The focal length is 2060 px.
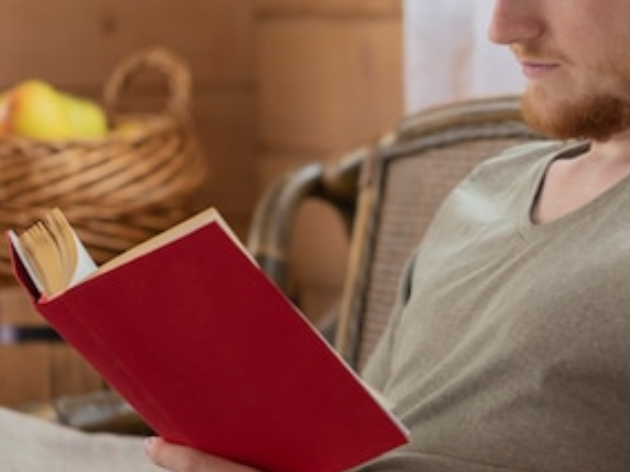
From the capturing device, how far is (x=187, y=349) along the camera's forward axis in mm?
1181

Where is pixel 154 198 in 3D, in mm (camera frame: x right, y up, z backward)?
(-189, 44, -2428)

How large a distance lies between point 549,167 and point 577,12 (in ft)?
0.66

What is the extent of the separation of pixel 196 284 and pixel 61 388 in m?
1.17

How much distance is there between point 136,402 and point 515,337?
26 cm

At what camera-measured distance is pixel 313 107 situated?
2.82 m

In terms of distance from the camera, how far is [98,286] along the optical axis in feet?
3.76

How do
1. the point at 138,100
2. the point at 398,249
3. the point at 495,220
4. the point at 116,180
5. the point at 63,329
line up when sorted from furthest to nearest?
1. the point at 138,100
2. the point at 116,180
3. the point at 398,249
4. the point at 495,220
5. the point at 63,329

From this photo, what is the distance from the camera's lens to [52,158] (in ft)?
7.76

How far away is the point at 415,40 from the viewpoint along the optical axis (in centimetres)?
233

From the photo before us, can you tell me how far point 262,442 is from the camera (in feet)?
4.13

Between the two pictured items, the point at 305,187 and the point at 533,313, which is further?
the point at 305,187

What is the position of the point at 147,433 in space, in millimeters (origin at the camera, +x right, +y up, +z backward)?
(-164, -193, -2029)

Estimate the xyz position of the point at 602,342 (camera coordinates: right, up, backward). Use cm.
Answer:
(18, -7, -130)

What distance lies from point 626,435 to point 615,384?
35mm

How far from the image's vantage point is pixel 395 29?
102 inches

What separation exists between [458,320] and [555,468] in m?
0.17

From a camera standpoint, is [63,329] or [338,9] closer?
[63,329]

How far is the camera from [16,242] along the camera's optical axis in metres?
1.27

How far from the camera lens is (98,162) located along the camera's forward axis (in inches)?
94.2

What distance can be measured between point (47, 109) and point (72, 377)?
342 mm

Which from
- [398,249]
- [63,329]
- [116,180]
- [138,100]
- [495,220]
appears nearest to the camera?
[63,329]

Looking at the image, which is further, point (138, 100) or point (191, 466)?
point (138, 100)
